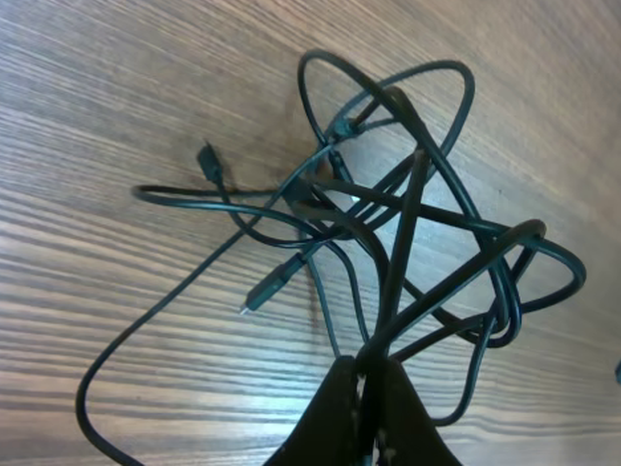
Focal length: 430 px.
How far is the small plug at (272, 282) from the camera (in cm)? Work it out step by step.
Actual span ≈ 5.2 cm
Endpoints: (241, 312), (301, 256)
Span in pixels = sqrt((301 - 241)^2 + (312 - 256)^2) = 82 px
Distance = focal length * actual span / span in pixels = 430 * 5.2 / 82 = 27.3 cm
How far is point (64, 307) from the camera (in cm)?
22.2
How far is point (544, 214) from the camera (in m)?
0.393
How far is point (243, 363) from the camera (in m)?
0.288
